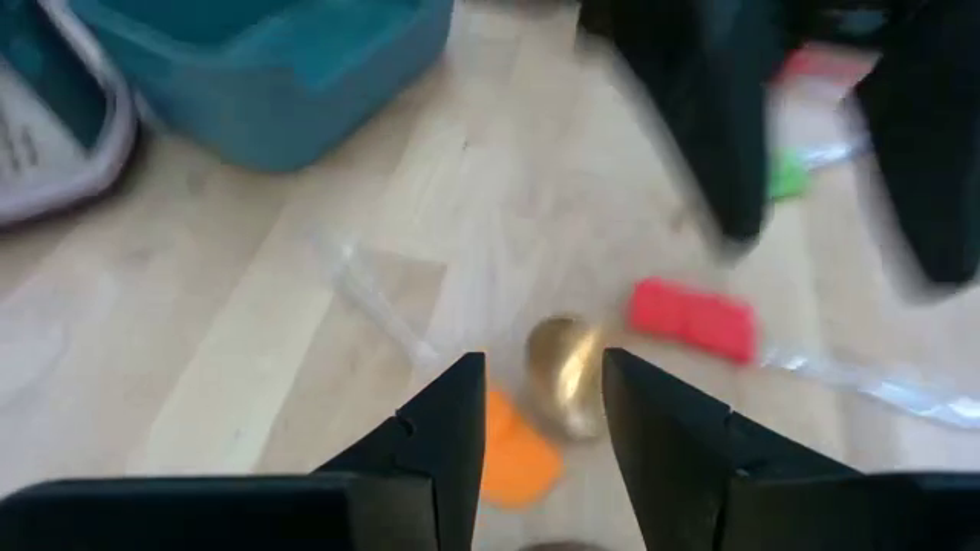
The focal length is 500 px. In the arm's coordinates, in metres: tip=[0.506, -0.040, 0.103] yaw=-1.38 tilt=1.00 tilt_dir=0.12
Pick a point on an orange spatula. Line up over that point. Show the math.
Orange spatula: pixel (513, 450)
Spot straight below the gripper: (495, 491)
Offset right in the picture ≈ 0.007 m
Offset up in the picture ≈ 0.016 m
Picture right, in the arm's axes = (cos(yaw), sin(yaw)) = (cos(-1.38), sin(-1.38)) = (0.190, -0.982)
Picture up, in the arm's axes = (-sin(yaw), cos(yaw)) = (0.982, 0.190)
Move = offset right × picture right + offset up × picture up = 0.007 × (0.190, -0.982) + 0.016 × (0.982, 0.190) = (0.017, -0.004) m
New position = tip + move = (0.506, -0.040) + (0.017, -0.004) = (0.523, -0.044) m
Length of the move = √(0.017² + (-0.004)²) = 0.017 m
Lined up to begin with (within 0.02 m)? 0.017 < 0.02, so yes
